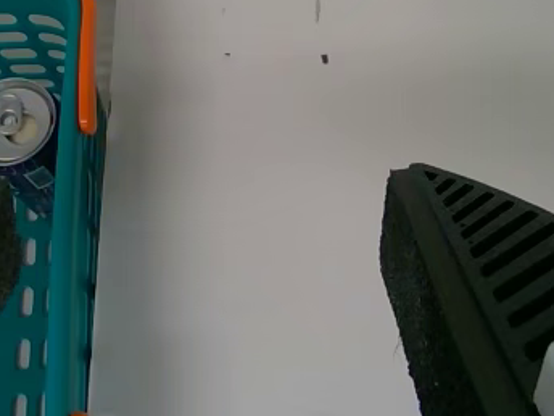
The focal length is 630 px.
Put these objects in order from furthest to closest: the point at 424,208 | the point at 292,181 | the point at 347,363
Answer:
1. the point at 292,181
2. the point at 347,363
3. the point at 424,208

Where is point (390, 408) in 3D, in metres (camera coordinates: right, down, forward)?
(0.054, 0.094, 0.316)

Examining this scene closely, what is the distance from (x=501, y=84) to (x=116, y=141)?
22.3 cm

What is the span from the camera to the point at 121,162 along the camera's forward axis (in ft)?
1.147

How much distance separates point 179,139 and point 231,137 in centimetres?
2.9

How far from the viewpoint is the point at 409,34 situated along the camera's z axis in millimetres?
371

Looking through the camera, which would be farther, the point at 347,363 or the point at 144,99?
the point at 144,99

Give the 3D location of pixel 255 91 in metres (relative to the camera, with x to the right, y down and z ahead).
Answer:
(-0.013, -0.068, 0.361)

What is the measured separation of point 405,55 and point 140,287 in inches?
7.86

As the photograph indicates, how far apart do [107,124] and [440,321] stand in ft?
0.976

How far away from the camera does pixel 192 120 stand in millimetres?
357

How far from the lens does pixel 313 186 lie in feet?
1.136

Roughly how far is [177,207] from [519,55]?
216 millimetres

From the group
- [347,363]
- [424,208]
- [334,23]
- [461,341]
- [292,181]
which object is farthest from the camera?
[334,23]

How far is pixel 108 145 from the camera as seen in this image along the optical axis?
35.2cm

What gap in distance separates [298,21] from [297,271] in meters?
0.151

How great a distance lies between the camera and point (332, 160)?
0.350 meters

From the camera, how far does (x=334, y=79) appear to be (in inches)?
14.30

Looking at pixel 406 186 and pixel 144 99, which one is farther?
pixel 144 99

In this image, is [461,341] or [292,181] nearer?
[461,341]

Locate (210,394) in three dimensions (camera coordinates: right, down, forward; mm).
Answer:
(-33, 90, 318)

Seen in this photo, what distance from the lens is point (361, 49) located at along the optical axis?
36.8 cm

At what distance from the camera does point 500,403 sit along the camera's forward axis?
0.247 ft
